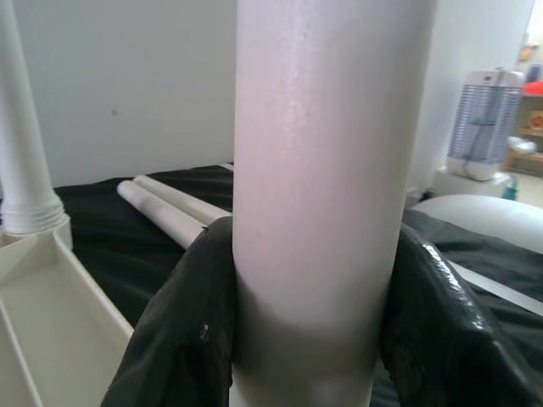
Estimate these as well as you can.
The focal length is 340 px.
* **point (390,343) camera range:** 7 cm
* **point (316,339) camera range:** 7 cm
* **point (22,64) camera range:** 29 cm
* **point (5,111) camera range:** 29 cm
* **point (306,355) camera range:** 7 cm
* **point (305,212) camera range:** 6 cm
